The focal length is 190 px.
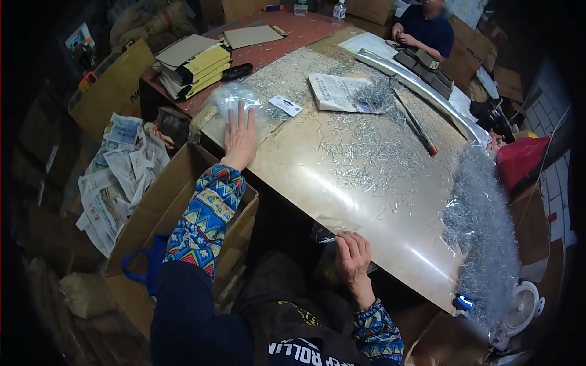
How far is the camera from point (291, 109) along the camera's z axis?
1.722 ft

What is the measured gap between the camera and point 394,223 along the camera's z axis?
0.422 meters

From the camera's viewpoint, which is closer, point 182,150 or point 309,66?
point 182,150

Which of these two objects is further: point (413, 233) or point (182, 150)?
point (182, 150)

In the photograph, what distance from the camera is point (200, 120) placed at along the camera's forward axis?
48.0cm

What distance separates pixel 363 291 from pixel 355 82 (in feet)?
2.208

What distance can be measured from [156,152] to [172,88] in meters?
0.278

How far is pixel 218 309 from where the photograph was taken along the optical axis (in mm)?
748

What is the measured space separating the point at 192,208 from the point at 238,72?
0.532 metres

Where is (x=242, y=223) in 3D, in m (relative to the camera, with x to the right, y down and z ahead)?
(-0.138, 0.092, 0.475)

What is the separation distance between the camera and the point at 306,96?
0.558 metres

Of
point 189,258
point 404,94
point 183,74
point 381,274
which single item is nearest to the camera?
point 189,258

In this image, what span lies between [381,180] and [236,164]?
0.360 metres

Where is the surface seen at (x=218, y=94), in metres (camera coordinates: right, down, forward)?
(-0.251, -0.305, 0.518)

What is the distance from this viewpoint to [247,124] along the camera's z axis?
43.7cm

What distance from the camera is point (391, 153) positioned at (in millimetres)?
493

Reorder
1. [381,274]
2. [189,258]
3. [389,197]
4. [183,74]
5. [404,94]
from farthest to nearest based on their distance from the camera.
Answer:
[404,94] → [183,74] → [389,197] → [381,274] → [189,258]

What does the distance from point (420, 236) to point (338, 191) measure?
266mm

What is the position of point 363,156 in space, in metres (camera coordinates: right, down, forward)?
(0.186, -0.085, 0.485)

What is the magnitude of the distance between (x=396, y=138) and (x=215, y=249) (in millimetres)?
574

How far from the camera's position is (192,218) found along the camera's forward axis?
298 millimetres

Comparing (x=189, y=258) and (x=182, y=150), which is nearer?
(x=189, y=258)

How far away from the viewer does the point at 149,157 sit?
629 mm
